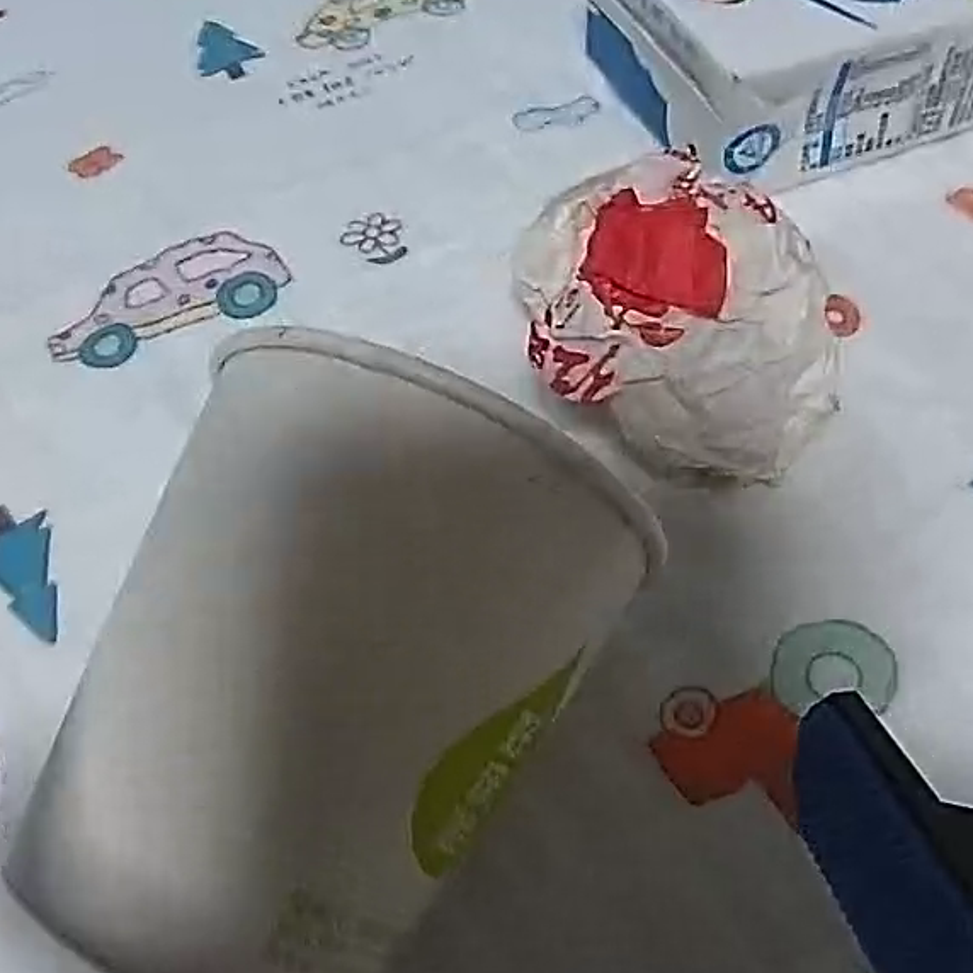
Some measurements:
After a quarter turn clockwise, is the white paper cup at (339, 689) above or below the crumpled wrapper at (667, 334)?
=> Above
If this photo were flipped horizontally, left to right, would the white paper cup at (339, 689) be on the left or right side of the crumpled wrapper at (667, 334)?
=> Right
In a left-to-right mirrored copy of this picture, which half holds the part of the milk carton at (822, 36): right or left?
=> Left
